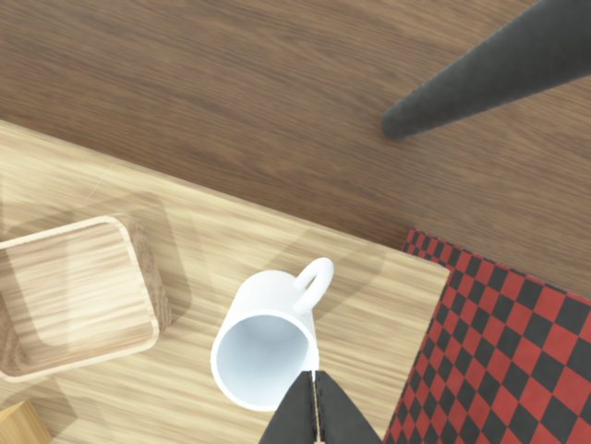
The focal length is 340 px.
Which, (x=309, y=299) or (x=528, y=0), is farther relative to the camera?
(x=528, y=0)

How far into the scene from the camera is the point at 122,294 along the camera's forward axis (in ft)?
0.98

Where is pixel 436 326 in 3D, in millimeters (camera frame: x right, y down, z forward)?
(264, 197, 644)

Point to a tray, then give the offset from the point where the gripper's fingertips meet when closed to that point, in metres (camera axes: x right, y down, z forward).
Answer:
[78,297], offset (-0.196, -0.001, 0.148)

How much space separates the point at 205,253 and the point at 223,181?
633 millimetres

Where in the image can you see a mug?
[270,340]

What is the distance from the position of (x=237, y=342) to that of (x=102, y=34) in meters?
0.92

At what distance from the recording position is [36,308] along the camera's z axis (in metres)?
0.30

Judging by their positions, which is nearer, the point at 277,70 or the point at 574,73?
the point at 574,73

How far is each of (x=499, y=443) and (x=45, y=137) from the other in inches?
23.29

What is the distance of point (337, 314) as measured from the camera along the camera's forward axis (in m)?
0.31

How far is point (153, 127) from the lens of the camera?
886 millimetres

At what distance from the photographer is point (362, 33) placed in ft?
2.83

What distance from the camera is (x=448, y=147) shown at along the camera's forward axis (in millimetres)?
901

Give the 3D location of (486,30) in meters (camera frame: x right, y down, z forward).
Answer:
(0.481, -0.481, 0.865)

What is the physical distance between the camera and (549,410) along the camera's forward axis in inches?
14.67

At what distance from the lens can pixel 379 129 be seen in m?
0.89

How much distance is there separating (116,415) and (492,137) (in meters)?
0.98

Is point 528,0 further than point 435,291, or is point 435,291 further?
point 528,0
